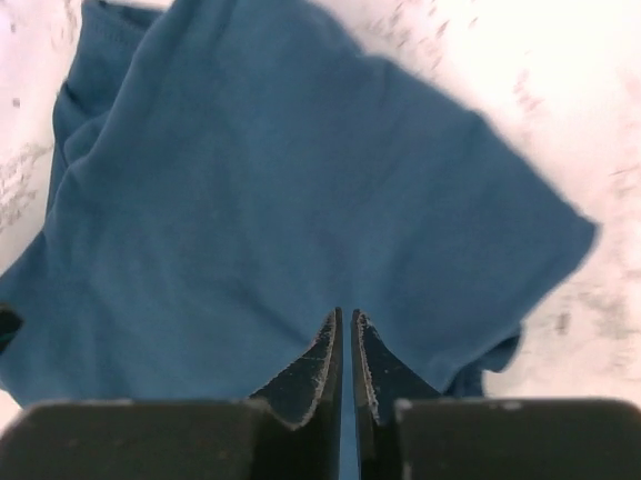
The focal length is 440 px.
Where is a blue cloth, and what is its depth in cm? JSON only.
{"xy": [258, 176], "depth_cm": 20.0}
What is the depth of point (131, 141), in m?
0.195
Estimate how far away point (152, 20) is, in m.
0.203
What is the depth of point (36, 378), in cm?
21.0
